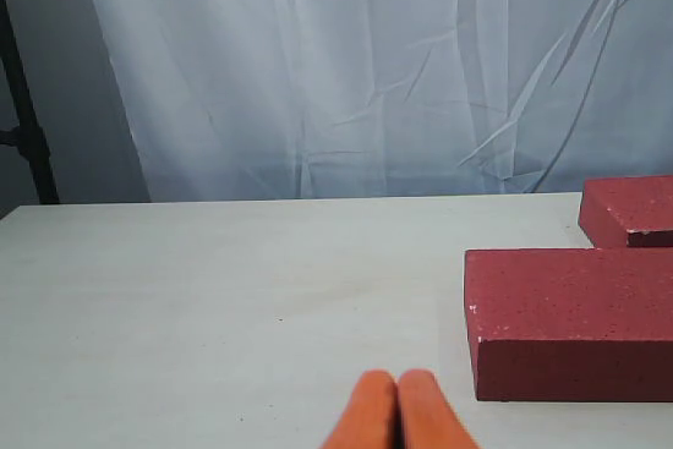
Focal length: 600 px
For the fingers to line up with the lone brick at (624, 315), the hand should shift 149 millimeters to the right.
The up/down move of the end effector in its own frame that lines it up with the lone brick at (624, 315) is 99 millimeters down.
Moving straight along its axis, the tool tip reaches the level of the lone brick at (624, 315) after 251 millimeters.
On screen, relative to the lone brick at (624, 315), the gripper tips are lower.
